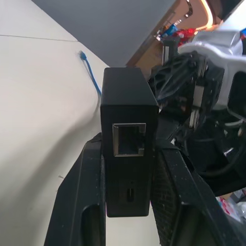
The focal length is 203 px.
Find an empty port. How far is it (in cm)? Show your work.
Location: (129, 139)
Edges: (112, 139), (145, 139)
Size in pixels = 145 - 112 = 33 px
Actual size ~ 1.2 cm
Distance from the camera = focal length * actual size / size in pixels = 203 * 1.2 / 33 = 7.4 cm
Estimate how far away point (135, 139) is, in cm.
7.4
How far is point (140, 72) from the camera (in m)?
0.103
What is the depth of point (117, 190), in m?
0.084
